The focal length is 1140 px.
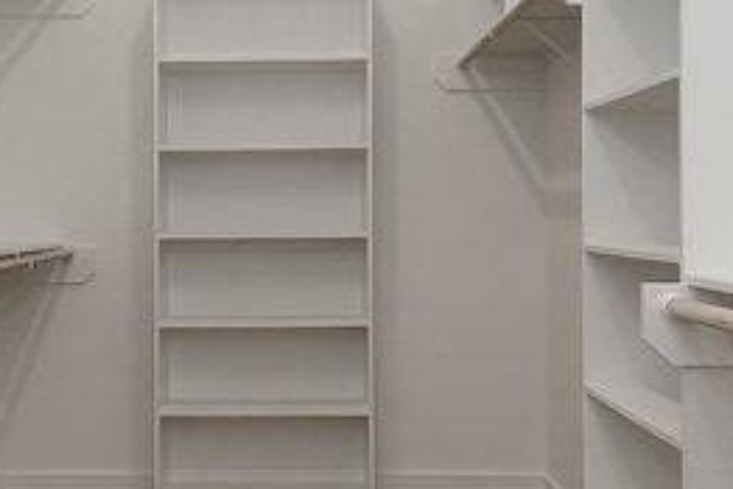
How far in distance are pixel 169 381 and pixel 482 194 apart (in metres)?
1.30

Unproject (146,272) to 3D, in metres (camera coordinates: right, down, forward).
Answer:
(-0.79, 0.10, 4.05)

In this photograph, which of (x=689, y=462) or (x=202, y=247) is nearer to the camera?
(x=689, y=462)

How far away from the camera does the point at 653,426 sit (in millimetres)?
2125

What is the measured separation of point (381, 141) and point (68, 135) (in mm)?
1132

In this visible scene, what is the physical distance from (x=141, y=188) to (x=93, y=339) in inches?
22.7

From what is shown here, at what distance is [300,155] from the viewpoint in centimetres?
402

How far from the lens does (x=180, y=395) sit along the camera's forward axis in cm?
399

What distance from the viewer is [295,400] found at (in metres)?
4.00

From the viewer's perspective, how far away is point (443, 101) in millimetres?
4118

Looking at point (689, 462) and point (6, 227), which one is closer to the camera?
point (689, 462)

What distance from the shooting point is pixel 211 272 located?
4.02 meters

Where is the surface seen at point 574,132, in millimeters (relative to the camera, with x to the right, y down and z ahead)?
(643, -352, 3703)

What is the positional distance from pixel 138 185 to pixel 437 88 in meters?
1.13

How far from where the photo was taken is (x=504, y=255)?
13.6ft

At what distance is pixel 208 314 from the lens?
4.00 m

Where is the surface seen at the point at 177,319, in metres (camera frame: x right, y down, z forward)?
(-0.64, 0.26, 3.83)

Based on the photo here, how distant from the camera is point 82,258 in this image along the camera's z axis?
4021 mm

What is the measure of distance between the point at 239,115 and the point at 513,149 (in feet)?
3.21

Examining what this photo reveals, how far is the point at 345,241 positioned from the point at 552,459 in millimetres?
1039
